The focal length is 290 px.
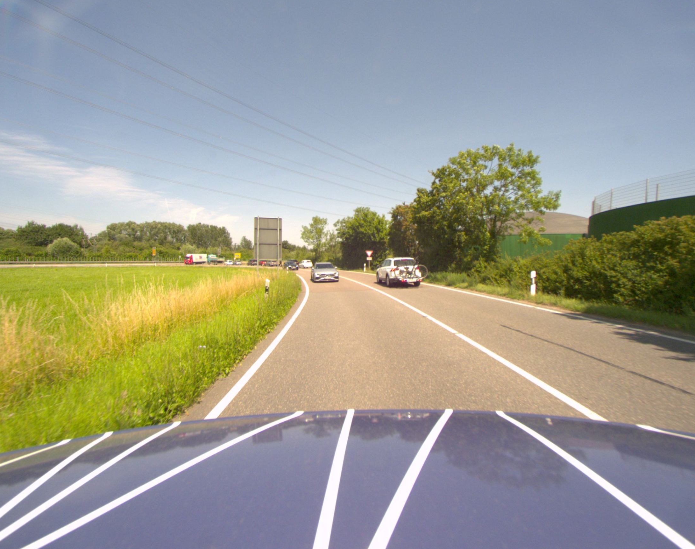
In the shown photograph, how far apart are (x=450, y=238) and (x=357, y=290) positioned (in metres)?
8.01

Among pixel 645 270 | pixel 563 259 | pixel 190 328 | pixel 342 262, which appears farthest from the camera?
pixel 342 262

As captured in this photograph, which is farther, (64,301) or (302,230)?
(302,230)

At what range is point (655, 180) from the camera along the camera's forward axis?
1703 centimetres

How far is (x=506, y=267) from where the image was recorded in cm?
1423

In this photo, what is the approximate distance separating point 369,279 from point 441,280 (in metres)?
7.25

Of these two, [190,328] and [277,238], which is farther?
[277,238]

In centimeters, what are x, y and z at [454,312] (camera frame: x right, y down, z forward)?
(328, 115, 886)

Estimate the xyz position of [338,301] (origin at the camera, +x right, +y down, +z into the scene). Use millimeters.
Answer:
(-354, 1108, 11968)

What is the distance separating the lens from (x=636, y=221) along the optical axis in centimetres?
1787

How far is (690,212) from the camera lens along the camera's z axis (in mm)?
15322

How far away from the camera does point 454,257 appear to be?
20.1m

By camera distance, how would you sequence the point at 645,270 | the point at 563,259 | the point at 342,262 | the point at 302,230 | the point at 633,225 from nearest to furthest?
the point at 645,270 → the point at 563,259 → the point at 633,225 → the point at 342,262 → the point at 302,230

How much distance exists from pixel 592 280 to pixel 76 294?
29585 mm

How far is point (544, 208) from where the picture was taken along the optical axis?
1629 centimetres

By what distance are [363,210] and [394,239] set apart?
13.6m

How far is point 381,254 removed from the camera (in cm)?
3522

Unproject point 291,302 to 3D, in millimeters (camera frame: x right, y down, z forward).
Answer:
(-2019, 1006, 10598)

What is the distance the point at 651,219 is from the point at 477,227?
957 cm

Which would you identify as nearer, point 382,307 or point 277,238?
point 382,307

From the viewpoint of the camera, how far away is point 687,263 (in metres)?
7.07

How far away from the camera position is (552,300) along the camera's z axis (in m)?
9.60

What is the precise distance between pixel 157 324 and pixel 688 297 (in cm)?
1196
